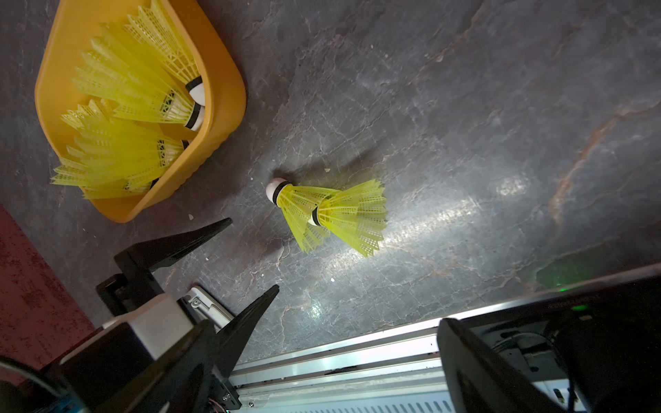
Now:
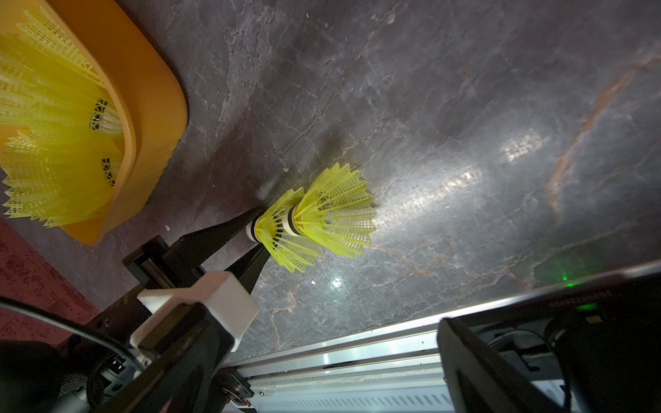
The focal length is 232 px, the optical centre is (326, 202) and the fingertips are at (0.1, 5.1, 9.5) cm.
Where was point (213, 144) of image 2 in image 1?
[261, 141]
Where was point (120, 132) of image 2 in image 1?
[183, 117]
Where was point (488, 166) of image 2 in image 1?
[505, 181]
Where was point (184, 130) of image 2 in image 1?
[238, 125]
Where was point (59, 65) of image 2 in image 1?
[149, 54]
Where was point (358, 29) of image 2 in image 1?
[412, 62]
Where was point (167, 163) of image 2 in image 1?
[212, 153]
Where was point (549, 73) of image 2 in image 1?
[556, 113]
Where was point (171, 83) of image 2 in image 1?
[240, 83]
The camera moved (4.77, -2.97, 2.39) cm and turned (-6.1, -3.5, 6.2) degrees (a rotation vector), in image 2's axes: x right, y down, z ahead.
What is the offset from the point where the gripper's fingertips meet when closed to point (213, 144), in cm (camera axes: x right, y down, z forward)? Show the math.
Same point in image 1: (261, 141)
Lens distortion: small
With the camera's turn undone = (261, 141) rotated by (6.1, 3.5, -6.2) degrees = (267, 122)
Disparity in x = 267 - 213 = 54 px
Pixels from centre = 267 - 326 = -59 px
Depth = (focal length * move right - pixels from centre * move ahead) / disparity = (232 * 4.77 - (-59) * 2.39) / 54 = (1106.64 - (-141.01)) / 54 = 1247.65 / 54 = 23.1 cm
Right of the camera ≈ -11.2 cm
Down from the camera ≈ -5.4 cm
Offset = (right, down, depth) - fingertips = (-11.2, -5.4, 23.1) - (0.1, 5.1, 9.5) = (-11.3, -10.5, 13.6) cm
Would closing now pinch that exact spot? no
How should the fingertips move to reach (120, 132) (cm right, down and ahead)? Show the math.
Same point in image 1: (183, 117)
Lens distortion: small
With the camera's turn undone = (183, 117) rotated by (6.1, 3.5, -6.2) degrees = (187, 107)
Disparity in x = 187 - 120 = 67 px
Pixels from centre = 187 - 326 = -139 px
Depth = (focal length * move right - pixels from centre * move ahead) / disparity = (232 * 4.77 - (-139) * 2.39) / 67 = (1106.64 - (-332.21)) / 67 = 1438.85 / 67 = 21.5 cm
Right of the camera ≈ -19.1 cm
Down from the camera ≈ -6.0 cm
Offset = (right, down, depth) - fingertips = (-19.1, -6.0, 21.5) - (0.1, 5.1, 9.5) = (-19.2, -11.1, 12.0) cm
Would closing now pinch that exact spot? no
